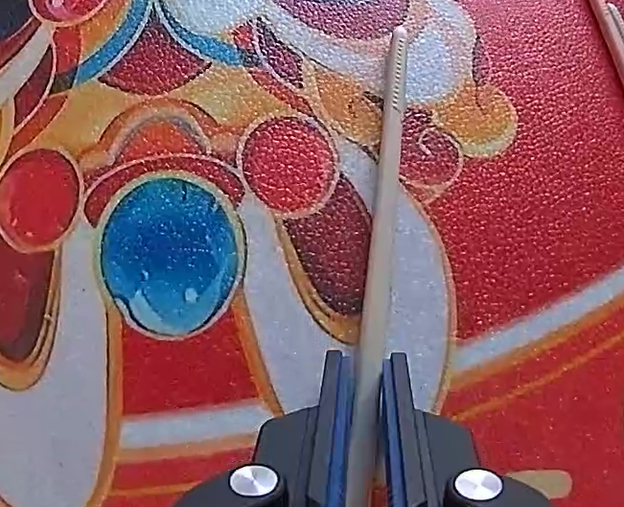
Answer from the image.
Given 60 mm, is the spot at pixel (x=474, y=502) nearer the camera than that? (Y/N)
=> N.
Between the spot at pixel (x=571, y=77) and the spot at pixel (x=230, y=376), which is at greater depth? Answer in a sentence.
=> Of the spot at pixel (x=571, y=77) and the spot at pixel (x=230, y=376), the one sitting further away is the spot at pixel (x=571, y=77).
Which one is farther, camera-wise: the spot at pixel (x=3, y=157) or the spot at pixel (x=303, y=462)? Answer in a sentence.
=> In this photo, of the spot at pixel (x=3, y=157) and the spot at pixel (x=303, y=462), the more distant one is the spot at pixel (x=3, y=157).
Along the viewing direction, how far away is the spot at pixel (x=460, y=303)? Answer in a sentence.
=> The distance from the camera to the spot at pixel (x=460, y=303) is 141 mm.
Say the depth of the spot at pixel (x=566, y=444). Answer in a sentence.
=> Along the camera's viewing axis, the spot at pixel (x=566, y=444) is 133 mm out.
